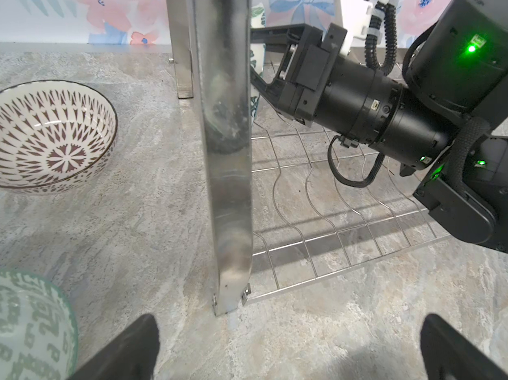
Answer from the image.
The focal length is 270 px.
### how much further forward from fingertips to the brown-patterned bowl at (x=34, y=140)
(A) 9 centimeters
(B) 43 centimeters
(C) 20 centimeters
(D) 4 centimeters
C

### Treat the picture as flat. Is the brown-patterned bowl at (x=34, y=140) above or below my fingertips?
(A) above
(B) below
A

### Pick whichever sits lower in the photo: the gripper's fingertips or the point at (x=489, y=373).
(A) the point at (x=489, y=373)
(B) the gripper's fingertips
A

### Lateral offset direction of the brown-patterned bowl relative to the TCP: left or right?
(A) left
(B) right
A

